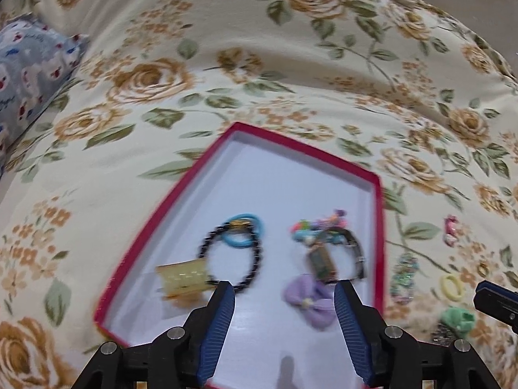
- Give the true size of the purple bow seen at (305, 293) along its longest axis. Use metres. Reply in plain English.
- Tip to tip, the purple bow seen at (305, 293) measures about 0.049 metres.
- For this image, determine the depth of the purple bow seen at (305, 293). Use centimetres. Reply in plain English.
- Seen from the camera, the purple bow seen at (305, 293) lies at a depth of 19.7 centimetres.
